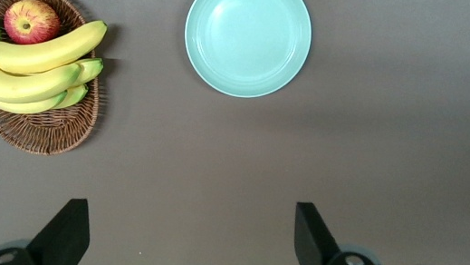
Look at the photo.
To center the pale mint-green plate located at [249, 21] on the tool axis, the gripper moves 66 mm right and 136 mm up.
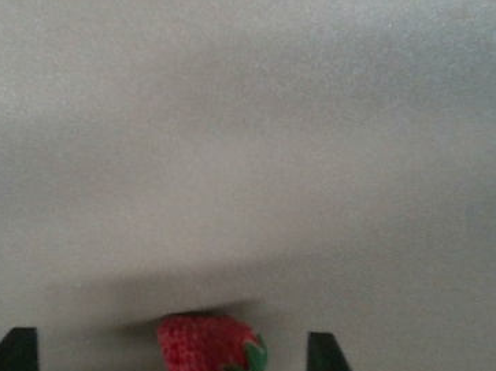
To center the red strawberry on the tool axis, the gripper moves 13 mm right and 6 mm up.
